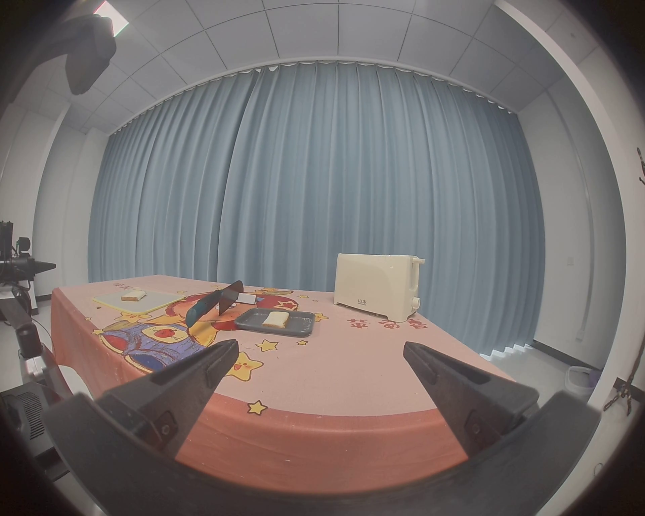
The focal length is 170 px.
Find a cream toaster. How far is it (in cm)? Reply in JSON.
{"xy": [377, 284], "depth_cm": 42.0}
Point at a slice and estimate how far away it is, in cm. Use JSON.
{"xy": [276, 319], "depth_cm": 34.1}
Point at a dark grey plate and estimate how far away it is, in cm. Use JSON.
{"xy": [301, 321], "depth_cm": 37.1}
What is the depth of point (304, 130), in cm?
118.0
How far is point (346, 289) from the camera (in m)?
0.491
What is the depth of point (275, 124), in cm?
121.0
